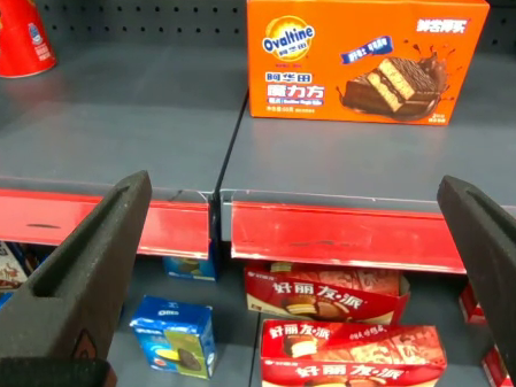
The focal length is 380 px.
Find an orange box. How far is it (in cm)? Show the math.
Position in the image: (366, 59)
Edge pixels: (247, 57), (472, 57)
Size in pixels = 472 - 247 = 225 px
Real size: about 16.7 cm
Distance = focal length * real size / size in pixels = 380 * 16.7 / 225 = 28.2 cm
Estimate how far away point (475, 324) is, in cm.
59.4
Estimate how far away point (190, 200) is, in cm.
25.7
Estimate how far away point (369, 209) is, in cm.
24.9
